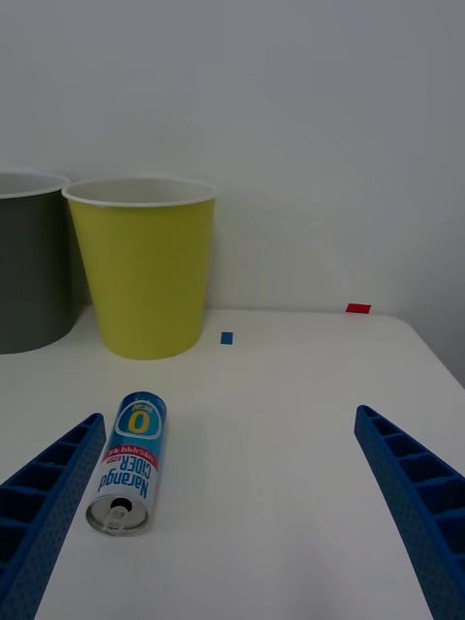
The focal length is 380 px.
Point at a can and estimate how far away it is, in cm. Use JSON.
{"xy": [129, 463], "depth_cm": 32.8}
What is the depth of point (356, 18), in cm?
50.3
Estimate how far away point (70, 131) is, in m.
0.56
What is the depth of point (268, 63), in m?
0.53
